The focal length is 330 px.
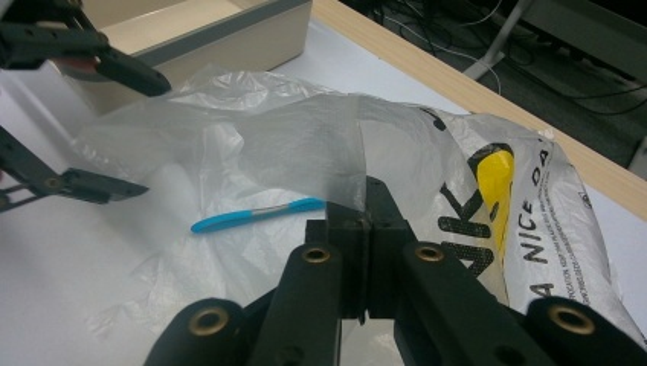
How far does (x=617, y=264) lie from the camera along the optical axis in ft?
0.980

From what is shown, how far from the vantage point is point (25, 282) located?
0.230 m

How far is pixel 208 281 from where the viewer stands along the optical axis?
244 mm

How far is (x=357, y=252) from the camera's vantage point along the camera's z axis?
3.19 inches

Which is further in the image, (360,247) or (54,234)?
(54,234)

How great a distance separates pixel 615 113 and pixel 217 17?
180.3 cm

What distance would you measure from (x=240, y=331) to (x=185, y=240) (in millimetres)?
226

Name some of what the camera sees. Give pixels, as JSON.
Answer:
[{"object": "film", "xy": [293, 151]}, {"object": "bag", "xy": [252, 145]}]

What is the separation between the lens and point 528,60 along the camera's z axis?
1650 mm

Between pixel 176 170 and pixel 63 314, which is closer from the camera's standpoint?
pixel 63 314

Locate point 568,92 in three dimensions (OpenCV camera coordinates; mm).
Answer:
(1149, -423, 1541)

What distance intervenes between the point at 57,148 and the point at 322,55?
0.975 ft

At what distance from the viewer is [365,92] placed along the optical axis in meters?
0.388

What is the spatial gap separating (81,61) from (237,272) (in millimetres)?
170

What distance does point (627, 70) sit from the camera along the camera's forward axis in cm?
128.5

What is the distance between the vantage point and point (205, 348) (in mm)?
50

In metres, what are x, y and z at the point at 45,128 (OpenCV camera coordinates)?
(-0.257, -0.050, 0.304)

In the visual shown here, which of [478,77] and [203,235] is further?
[478,77]
